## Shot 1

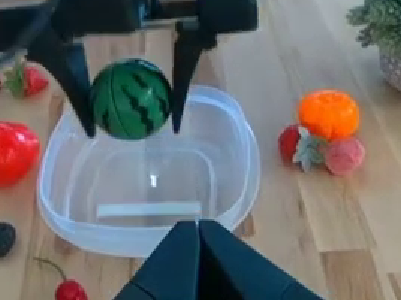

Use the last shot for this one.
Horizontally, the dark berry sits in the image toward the left.
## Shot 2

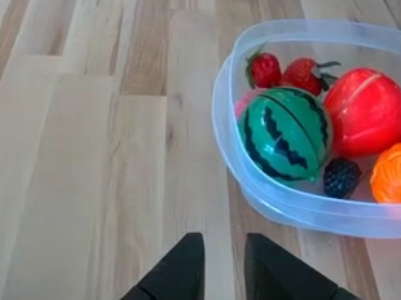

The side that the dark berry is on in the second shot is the right.
